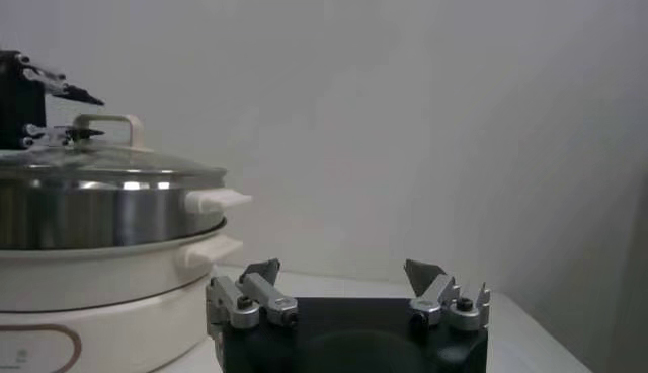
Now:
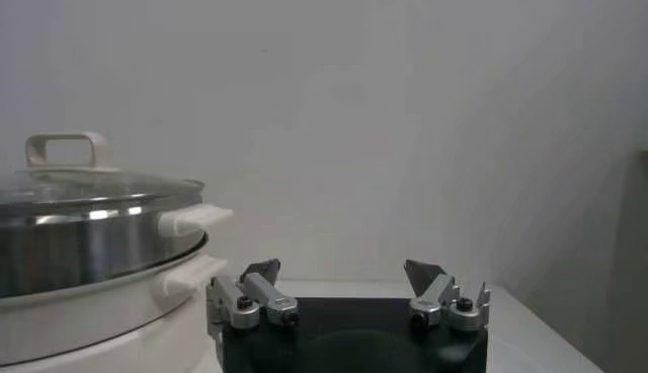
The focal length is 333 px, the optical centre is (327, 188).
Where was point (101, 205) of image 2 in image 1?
[135, 177]
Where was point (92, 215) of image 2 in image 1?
[126, 185]
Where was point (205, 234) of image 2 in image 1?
[224, 218]
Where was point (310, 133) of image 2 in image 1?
[328, 131]
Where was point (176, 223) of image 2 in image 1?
[201, 201]
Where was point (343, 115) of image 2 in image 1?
[362, 115]
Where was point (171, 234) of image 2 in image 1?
[196, 211]
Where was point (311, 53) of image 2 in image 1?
[334, 54]
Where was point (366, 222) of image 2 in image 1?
[376, 221]
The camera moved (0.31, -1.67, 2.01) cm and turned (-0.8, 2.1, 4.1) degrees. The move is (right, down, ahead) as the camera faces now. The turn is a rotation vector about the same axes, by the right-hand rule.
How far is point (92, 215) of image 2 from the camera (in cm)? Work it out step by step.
Match in image 1: (126, 185)
Lens distortion: small
With the camera's turn undone = (126, 185) rotated by (0.8, -2.1, -4.1) degrees = (109, 195)
Shift in y = 195 − 215 = -20 px
Pixels from centre = 195 − 188 = 7 px
Depth = (focal length × move down − pixels from centre × move ahead) ÷ shift = (333 × (-1.67) − 7 × 2.01) ÷ (-20) = (-556.11 − 14.07) ÷ (-20) = -570.18 ÷ (-20) = 28.5 cm
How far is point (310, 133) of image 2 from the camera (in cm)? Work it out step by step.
Match in image 1: (328, 131)
Lens distortion: small
With the camera's turn undone = (328, 131) rotated by (0.8, -2.1, -4.1) degrees = (312, 127)
Shift in y = 127 − 133 = -6 px, too small to triangulate
Depth ≈ 66.2 cm
